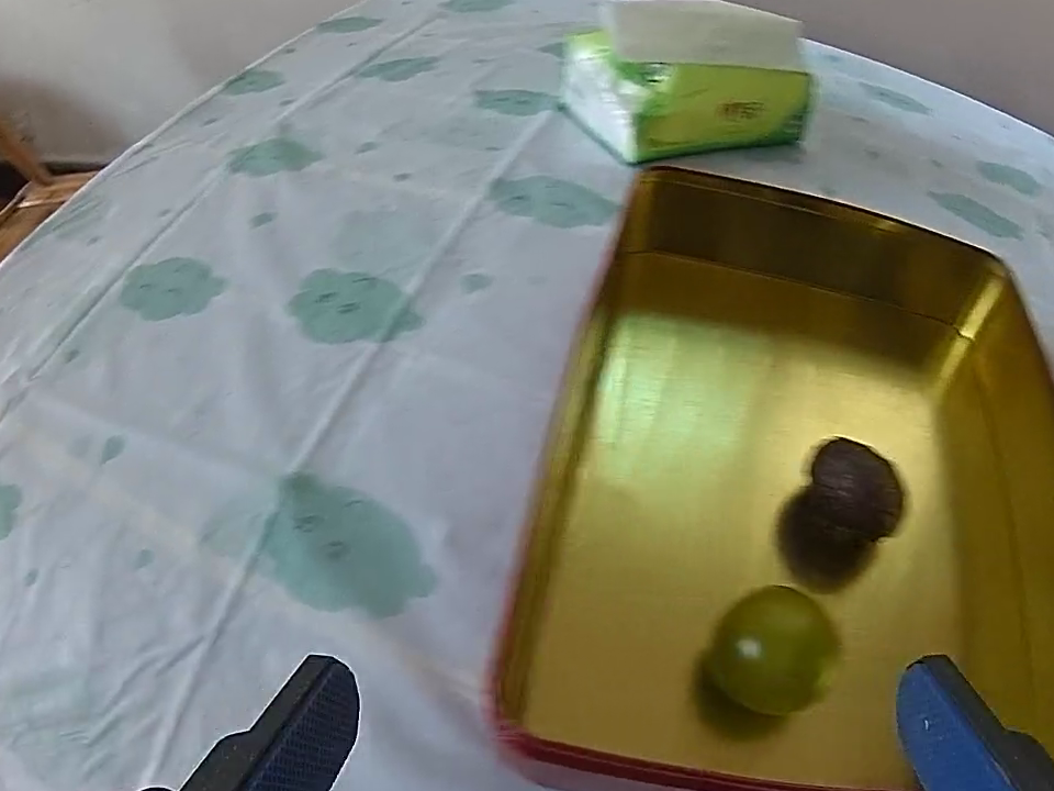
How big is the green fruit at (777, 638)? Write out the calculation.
Physical size ~ 3.6 cm
Endpoints: (746, 709), (799, 590)
Size in the image = sqrt((799 - 746)**2 + (709 - 590)**2) = 130 px
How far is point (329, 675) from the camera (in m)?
0.097
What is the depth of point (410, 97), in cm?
39.1
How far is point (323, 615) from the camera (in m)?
0.191
